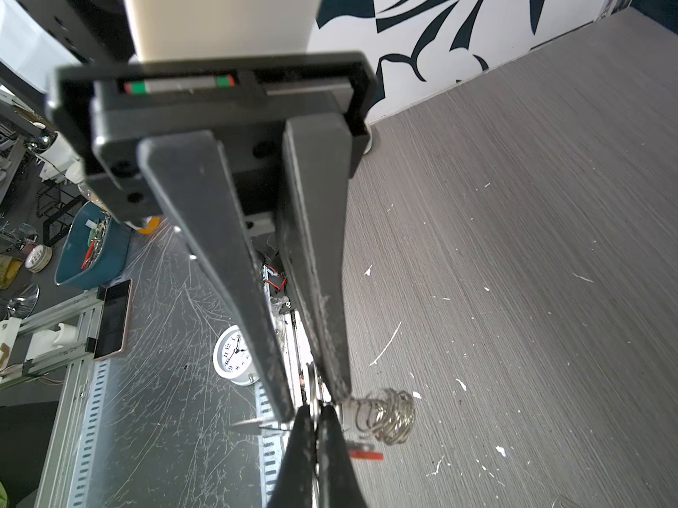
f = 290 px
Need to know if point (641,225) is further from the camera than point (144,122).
yep
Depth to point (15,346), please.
25.0 in
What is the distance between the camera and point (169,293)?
23.2 in
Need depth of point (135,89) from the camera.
3.0 in
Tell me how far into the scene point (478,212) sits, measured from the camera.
19.5 in
